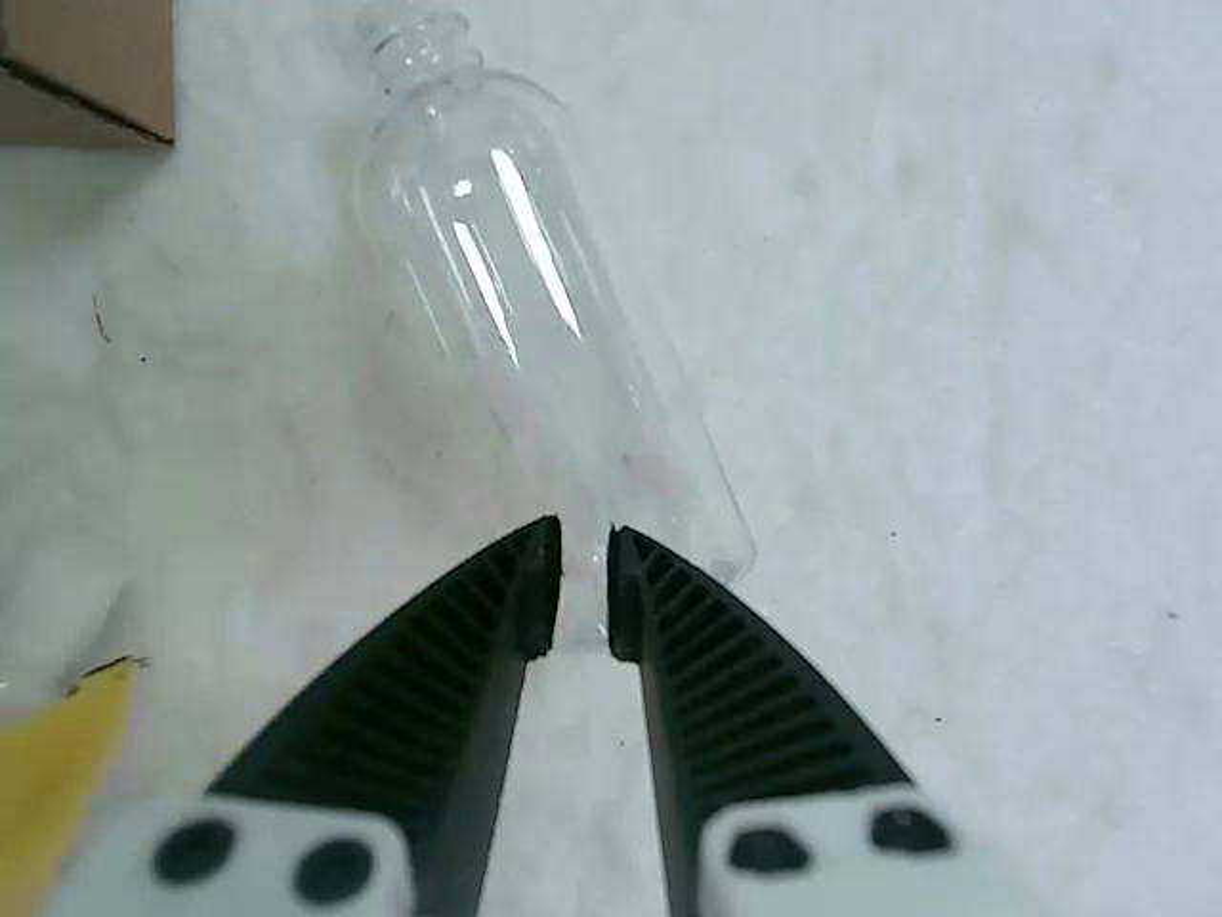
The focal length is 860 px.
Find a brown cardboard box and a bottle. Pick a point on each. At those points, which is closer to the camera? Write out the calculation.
Brown cardboard box: pixel (86, 65), depth ≈ 14.3 cm
Bottle: pixel (516, 277), depth ≈ 17.9 cm
Compare the depths: 14.3 < 17.9
Closer to the camera: brown cardboard box
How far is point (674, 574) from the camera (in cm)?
12.7
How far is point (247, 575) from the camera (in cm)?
18.5
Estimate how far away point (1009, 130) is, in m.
0.177
